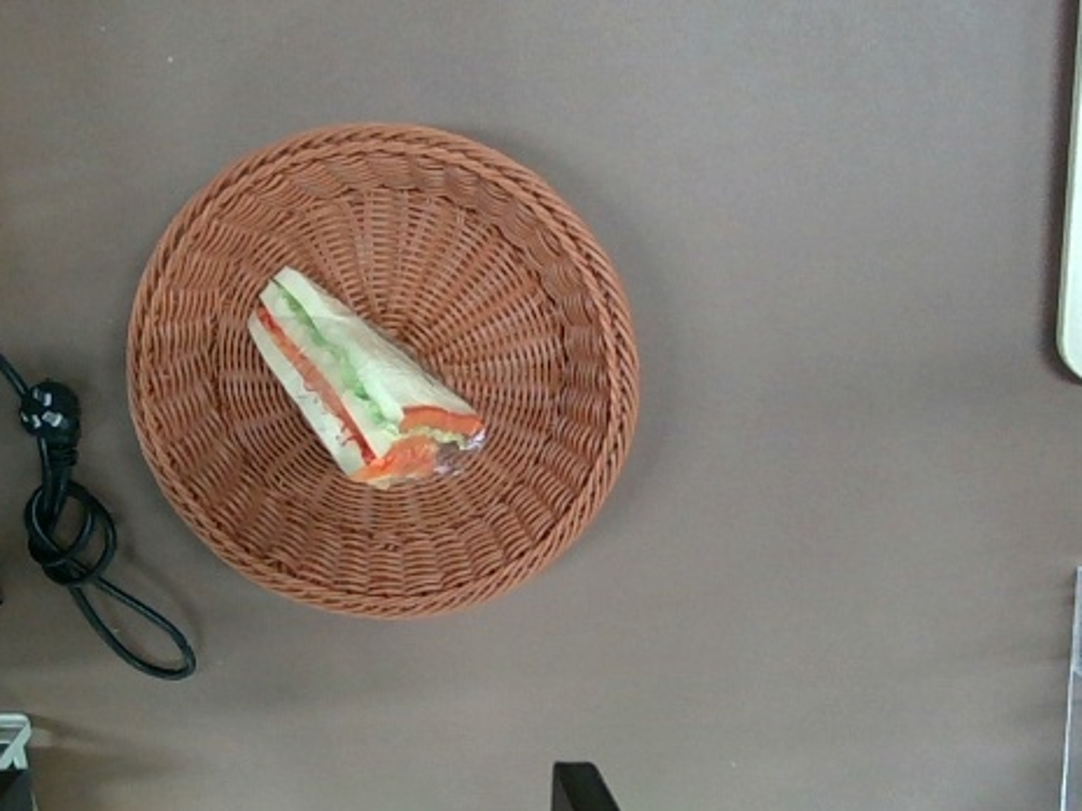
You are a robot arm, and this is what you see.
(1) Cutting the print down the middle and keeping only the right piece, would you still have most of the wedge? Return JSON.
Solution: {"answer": "no"}
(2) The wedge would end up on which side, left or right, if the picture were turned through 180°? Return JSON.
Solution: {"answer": "right"}
